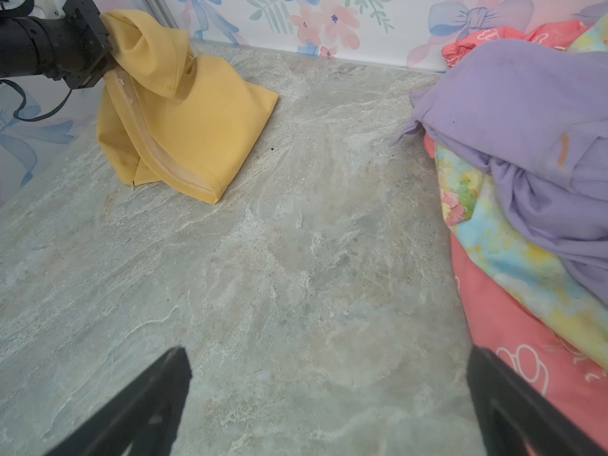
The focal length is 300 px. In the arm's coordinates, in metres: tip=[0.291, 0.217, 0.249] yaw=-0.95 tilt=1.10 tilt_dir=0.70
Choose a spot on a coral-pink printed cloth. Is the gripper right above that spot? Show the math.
Coral-pink printed cloth: at (546, 366)
Where the gripper would land: (363, 403)
Offset right in the picture ~ 0.153 m
Offset up in the picture ~ 0.020 m
Picture right, in the arm's axes = (cos(yaw), sin(yaw)) = (cos(-0.95), sin(-0.95)) = (0.582, -0.813)
Picture up, in the arm's axes = (-sin(yaw), cos(yaw)) = (0.813, 0.582)
Move = offset right * picture right + offset up * picture up = 0.153 * (0.582, -0.813) + 0.020 * (0.813, 0.582) = (0.105, -0.113) m
New position = tip + move = (0.291, 0.217) + (0.105, -0.113) = (0.396, 0.104) m
Length of the move = sqrt(0.105**2 + (-0.113)**2) = 0.154 m
Lined up (within 0.02 m)? 0.154 >= 0.02, so no
